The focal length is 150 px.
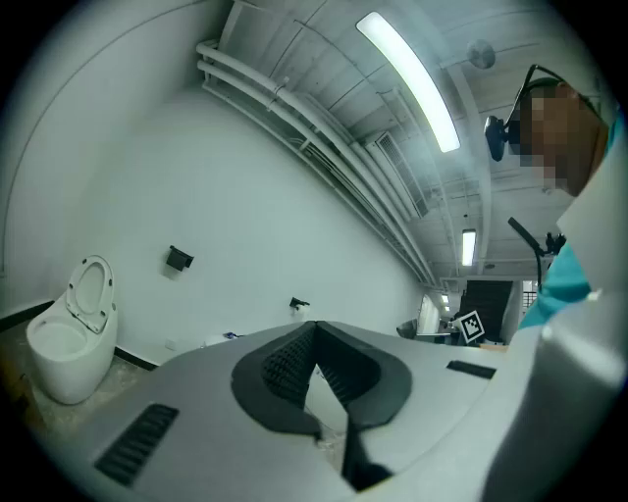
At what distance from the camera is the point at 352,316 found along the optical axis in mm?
1982

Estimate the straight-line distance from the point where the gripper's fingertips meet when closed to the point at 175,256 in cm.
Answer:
120.7

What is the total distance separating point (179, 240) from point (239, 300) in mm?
693

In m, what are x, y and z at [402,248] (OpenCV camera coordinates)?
(1.808, -0.018, 2.744)

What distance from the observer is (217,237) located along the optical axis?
3.549 feet

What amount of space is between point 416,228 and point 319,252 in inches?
80.66

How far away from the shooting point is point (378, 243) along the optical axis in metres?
2.415

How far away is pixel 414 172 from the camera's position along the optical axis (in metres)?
1.482

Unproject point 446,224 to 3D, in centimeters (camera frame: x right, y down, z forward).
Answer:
(219.6, -41.9, 194.3)

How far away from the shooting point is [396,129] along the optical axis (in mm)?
1148

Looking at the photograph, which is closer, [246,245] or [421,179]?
[246,245]

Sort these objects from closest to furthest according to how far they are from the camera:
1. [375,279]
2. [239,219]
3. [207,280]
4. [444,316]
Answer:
[207,280] < [239,219] < [375,279] < [444,316]

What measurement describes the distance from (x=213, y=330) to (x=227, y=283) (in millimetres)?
427

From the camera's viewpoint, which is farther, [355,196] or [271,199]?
[355,196]

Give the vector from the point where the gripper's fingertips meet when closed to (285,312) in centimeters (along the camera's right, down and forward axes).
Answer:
(-29.2, 57.7, 129.4)

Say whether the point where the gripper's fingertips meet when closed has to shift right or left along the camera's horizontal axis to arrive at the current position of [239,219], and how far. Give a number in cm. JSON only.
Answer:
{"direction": "left", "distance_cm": 64.2}

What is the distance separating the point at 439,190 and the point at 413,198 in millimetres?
420

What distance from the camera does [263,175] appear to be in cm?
131.5

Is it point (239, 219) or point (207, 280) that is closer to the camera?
point (207, 280)

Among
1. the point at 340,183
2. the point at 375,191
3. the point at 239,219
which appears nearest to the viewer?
the point at 239,219

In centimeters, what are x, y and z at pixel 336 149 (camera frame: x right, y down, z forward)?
(24.3, -108.0, 141.5)

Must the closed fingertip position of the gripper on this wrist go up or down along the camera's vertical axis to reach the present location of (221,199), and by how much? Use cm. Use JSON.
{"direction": "up", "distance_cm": 47.4}

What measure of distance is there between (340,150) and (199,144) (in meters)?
1.308

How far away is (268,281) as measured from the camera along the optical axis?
52.12 inches

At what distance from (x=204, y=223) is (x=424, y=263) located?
3.546 m

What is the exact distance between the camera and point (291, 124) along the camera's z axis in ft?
3.750

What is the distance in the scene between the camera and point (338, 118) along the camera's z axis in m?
1.266
